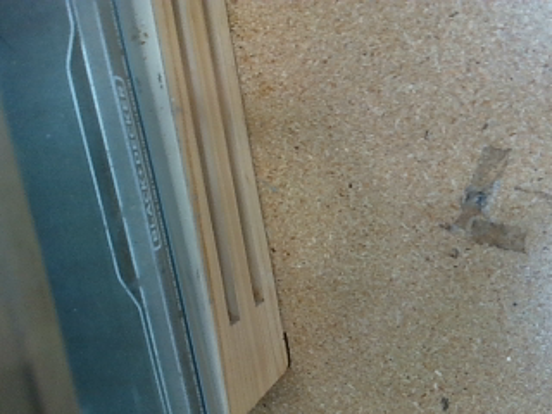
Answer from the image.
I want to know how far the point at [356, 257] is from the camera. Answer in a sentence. The distance between the lens and the point at [356, 257] is 10.5 in.
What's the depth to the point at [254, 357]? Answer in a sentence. Along the camera's viewing axis, the point at [254, 357] is 10.3 in out.
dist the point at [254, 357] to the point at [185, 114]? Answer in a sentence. The distance of the point at [254, 357] from the point at [185, 114] is about 4.8 in.
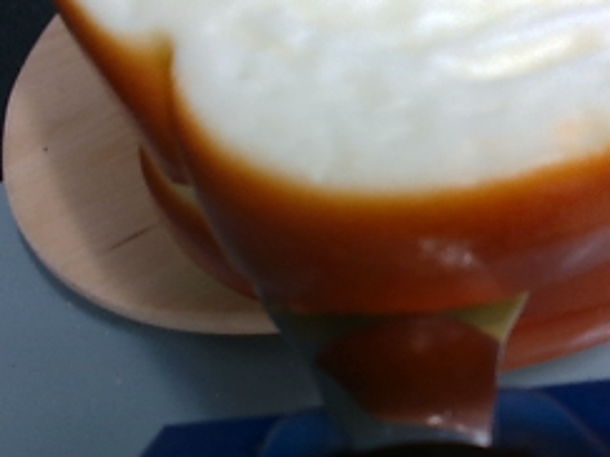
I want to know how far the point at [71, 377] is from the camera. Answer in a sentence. The distance between the lens and the point at [71, 377] is 6.2 in.
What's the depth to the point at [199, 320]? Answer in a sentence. Along the camera's viewing axis, the point at [199, 320] is 5.7 in out.
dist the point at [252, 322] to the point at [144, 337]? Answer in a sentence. The distance of the point at [252, 322] from the point at [144, 337] is about 1.2 in.
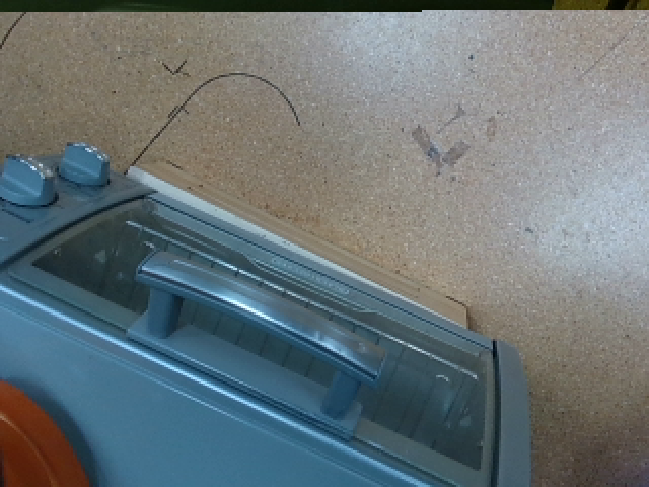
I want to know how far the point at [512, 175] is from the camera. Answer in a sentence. The distance between the lens and the point at [512, 175] is 20.5 in.
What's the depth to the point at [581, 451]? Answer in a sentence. Along the camera's viewing axis, the point at [581, 451] is 21.5 in out.
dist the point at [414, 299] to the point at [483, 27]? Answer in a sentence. The distance of the point at [414, 299] from the point at [483, 27] is about 8.9 in.
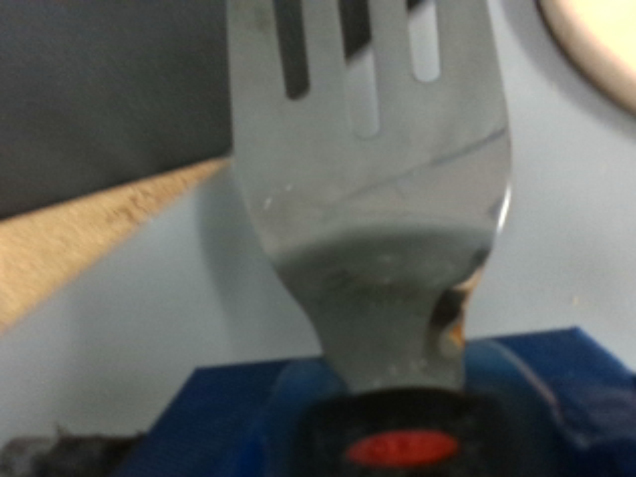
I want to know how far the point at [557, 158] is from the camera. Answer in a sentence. The distance between the lens and the point at [557, 158] is 5.3 in.
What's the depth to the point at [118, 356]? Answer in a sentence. Along the camera's viewing axis, the point at [118, 356] is 5.1 in out.
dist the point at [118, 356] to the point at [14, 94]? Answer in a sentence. The distance of the point at [118, 356] from the point at [14, 94] is about 9.5 in.
